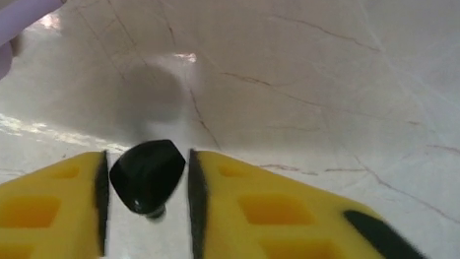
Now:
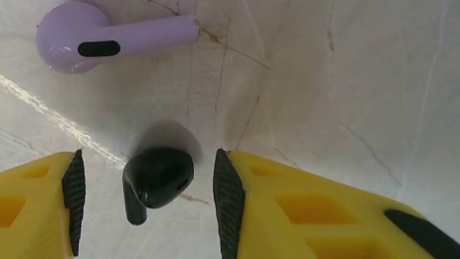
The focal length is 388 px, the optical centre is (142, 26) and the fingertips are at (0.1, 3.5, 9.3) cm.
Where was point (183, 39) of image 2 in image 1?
[50, 5]
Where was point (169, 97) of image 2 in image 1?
[96, 69]
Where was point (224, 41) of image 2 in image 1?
out of view
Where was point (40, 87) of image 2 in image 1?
out of view
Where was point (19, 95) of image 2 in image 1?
out of view
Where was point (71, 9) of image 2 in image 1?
out of view
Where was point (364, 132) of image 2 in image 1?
[296, 11]
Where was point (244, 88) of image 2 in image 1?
[150, 25]
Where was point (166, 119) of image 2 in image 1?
[111, 92]
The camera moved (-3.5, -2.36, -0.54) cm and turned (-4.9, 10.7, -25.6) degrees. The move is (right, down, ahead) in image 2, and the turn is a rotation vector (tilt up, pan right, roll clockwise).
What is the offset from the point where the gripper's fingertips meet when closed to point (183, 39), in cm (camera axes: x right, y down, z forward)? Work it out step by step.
Same point in image 1: (50, 5)
Lens distortion: small
Without the rotation = (50, 5) rotated by (4.9, -10.7, 25.6) degrees = (-3, -87)
Disparity in x = -3 − 183 = -186 px
Pixels from centre = -3 − 142 = -145 px
Depth = (focal length × move right − pixels from centre × move ahead) / disparity = (388 × (-3.5) − (-145) × (-0.54)) / (-186) = (-1358 − 78.3) / (-186) = -1436.3 / (-186) = 7.7 cm
Right of the camera = (x − centre x) × depth / focal length = (183 − 142) × 7.7 / 388 = 0.8 cm
Down from the camera = (y − centre y) × depth / focal length = (39 − 26) × 7.7 / 388 = 0.3 cm
From the fingertips = (right, down, depth) − fingertips = (0.8, 0.3, 7.7) − (0.1, 3.5, 9.3) = (0.7, -3.2, -1.6) cm
Would the fingertips close on that exact spot? no
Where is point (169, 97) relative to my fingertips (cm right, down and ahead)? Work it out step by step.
Same point in image 1: (96, 69)
Lens distortion: small
Without the rotation = (96, 69) rotated by (4.9, -10.7, 25.6) degrees = (15, -4)
Disparity in x = 15 − 169 = -154 px
Pixels from centre = 15 − 142 = -127 px
Depth = (focal length × move right − pixels from centre × move ahead) / disparity = (388 × (-3.5) − (-127) × (-0.54)) / (-154) = (-1358 − 68.58) / (-154) = -1426.58 / (-154) = 9.3 cm
Right of the camera = (x − centre x) × depth / focal length = (169 − 142) × 9.3 / 388 = 0.6 cm
Down from the camera = (y − centre y) × depth / focal length = (97 − 26) × 9.3 / 388 = 1.7 cm
From the fingertips = (right, down, depth) − fingertips = (0.6, 1.7, 9.3) − (0.1, 3.5, 9.3) = (0.5, -1.8, 0.0) cm
Would the fingertips close on that exact spot? maybe
